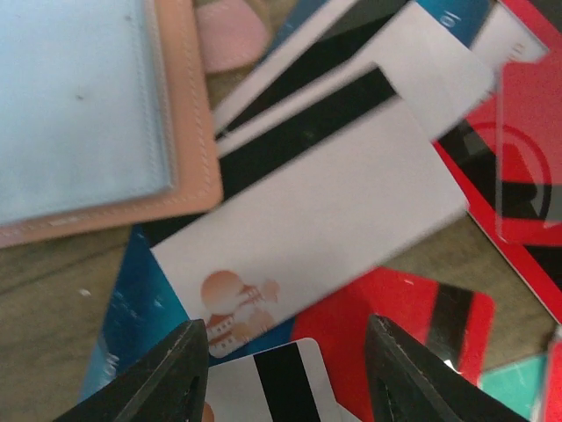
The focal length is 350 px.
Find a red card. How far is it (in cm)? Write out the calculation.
Position in the image: (529, 97)
Opposite edges: (529, 63), (529, 243)
Size in pixels = 243 - 63 = 180 px
Physical size ≈ 5.4 cm
Depth = focal length × physical size / size in pixels = 350 × 5.4 / 180 = 10.5 cm
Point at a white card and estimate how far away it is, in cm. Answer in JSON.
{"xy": [277, 384], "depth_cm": 9.6}
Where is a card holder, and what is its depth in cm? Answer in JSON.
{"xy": [196, 192], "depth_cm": 9.6}
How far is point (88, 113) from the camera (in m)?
0.095
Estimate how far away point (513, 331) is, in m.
0.096
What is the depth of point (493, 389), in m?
0.095
